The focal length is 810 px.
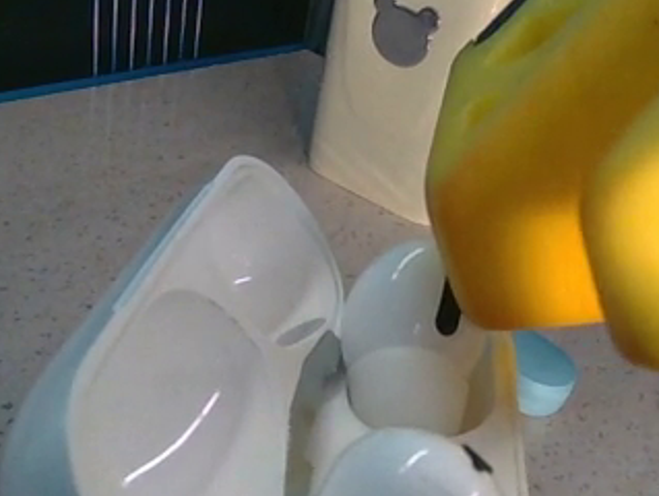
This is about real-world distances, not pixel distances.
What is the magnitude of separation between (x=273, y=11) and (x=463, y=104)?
763 millimetres

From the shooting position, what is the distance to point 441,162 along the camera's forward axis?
7.7cm

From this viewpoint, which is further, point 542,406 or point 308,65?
point 308,65

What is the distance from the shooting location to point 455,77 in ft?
0.312

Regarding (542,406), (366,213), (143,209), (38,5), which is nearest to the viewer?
(542,406)

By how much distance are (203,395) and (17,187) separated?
18.26 inches

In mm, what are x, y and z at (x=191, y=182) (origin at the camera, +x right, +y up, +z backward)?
(-89, 41, -536)

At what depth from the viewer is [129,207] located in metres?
0.494

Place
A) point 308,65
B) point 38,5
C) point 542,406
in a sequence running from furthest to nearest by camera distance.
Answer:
1. point 308,65
2. point 38,5
3. point 542,406

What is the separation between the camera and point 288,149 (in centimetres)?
61.2

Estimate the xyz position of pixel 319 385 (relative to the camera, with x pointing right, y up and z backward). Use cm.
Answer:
(-0.1, -1.3, -7.4)

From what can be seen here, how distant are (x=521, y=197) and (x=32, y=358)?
1.088 feet

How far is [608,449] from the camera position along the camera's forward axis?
387 millimetres

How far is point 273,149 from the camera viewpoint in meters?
0.606

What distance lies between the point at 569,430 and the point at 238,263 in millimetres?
354

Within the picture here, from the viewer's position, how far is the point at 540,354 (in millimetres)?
403

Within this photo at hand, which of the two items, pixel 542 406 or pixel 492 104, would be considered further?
pixel 542 406

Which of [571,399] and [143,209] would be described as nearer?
[571,399]

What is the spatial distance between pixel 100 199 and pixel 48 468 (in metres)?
0.466

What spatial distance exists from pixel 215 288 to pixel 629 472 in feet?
1.175

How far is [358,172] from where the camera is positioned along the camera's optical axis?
561mm

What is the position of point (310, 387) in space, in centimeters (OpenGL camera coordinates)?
(-0.2, -1.3, -7.3)

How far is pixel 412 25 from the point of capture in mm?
500
